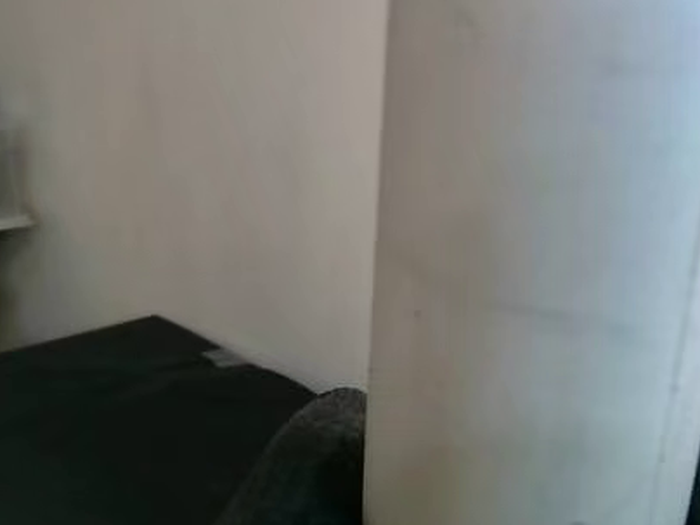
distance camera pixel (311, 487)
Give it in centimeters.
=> 6.8 cm.
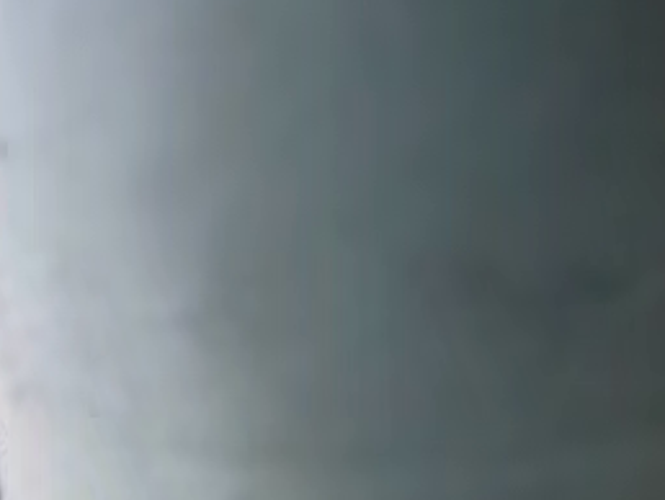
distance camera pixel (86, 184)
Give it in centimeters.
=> 5.0 cm.
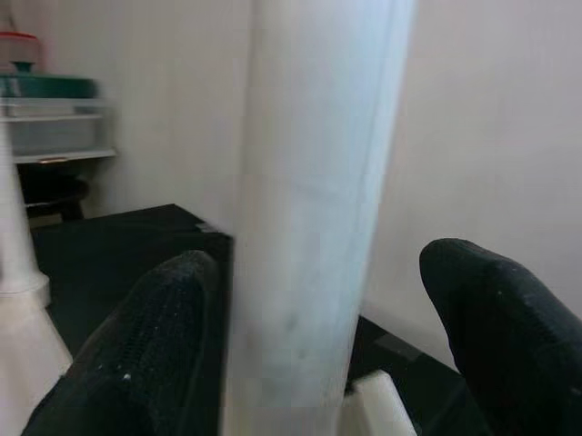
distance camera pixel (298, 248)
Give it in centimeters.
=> 8.0 cm.
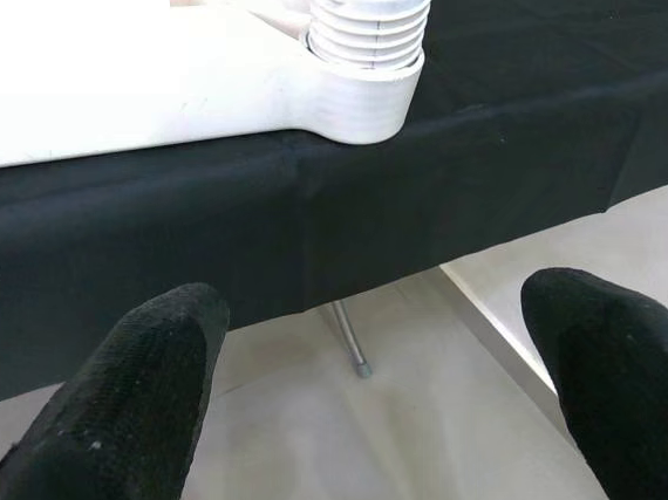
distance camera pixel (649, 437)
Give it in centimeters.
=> 6.5 cm.
